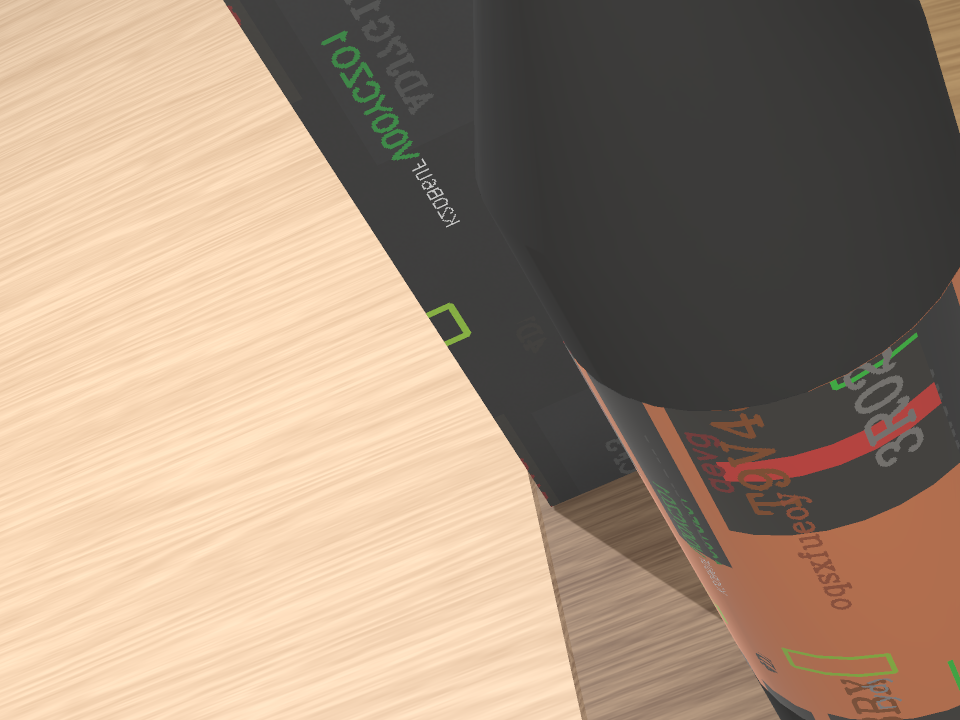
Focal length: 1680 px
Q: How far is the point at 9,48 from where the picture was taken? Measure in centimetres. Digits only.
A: 240.7
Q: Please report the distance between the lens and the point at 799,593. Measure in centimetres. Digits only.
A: 31.1
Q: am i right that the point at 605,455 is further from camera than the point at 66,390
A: no
